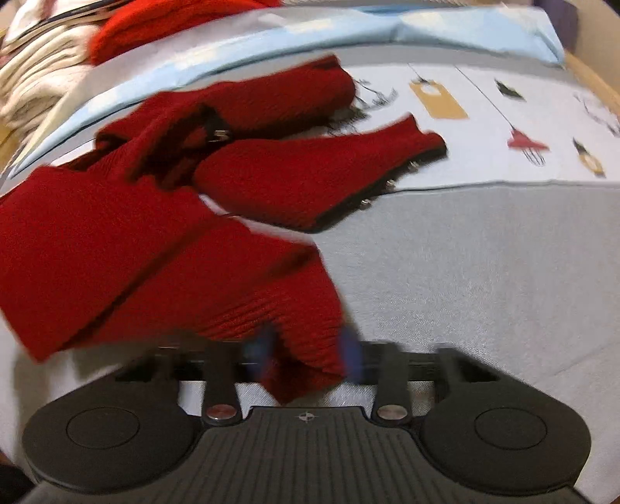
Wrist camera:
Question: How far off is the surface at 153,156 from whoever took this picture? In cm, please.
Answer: Maybe 23.4 cm.

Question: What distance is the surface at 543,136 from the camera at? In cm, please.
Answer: That's 25.5 cm.

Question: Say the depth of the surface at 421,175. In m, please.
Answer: Maybe 0.253 m.

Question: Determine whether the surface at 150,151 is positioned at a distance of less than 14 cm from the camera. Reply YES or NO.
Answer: NO.

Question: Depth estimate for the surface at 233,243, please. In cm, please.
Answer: It's 16.3 cm away.

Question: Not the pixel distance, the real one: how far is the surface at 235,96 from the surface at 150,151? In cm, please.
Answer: roughly 10.0 cm

